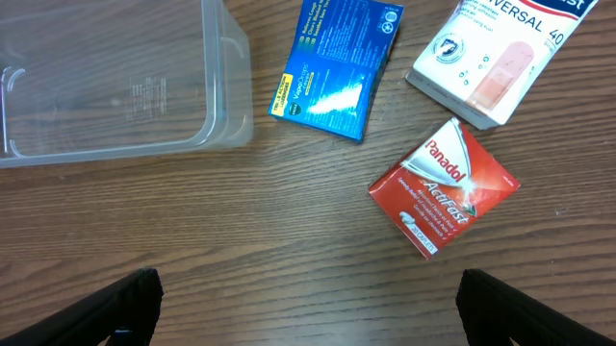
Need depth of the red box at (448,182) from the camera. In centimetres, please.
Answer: 23.5 centimetres
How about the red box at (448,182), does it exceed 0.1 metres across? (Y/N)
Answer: N
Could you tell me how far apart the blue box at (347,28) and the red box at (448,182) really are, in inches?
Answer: 5.7 inches
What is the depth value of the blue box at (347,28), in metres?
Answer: 0.249 metres
